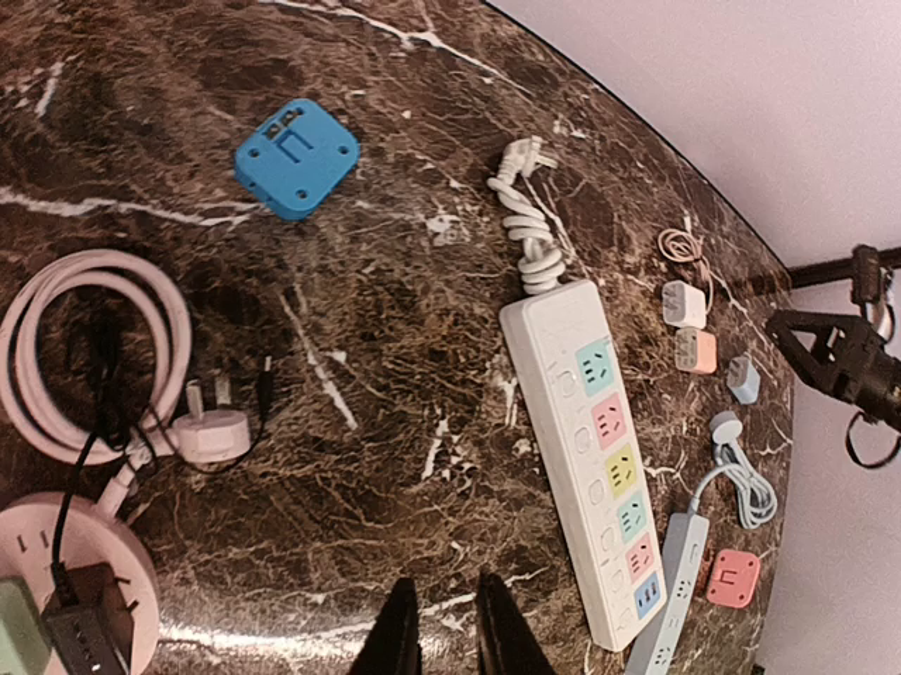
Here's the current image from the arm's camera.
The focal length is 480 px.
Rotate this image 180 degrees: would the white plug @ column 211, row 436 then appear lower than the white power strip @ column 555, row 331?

no

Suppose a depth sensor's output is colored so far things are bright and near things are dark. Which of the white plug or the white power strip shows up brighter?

the white power strip

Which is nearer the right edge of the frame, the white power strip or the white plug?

the white power strip

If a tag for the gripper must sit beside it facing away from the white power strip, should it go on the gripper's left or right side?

left

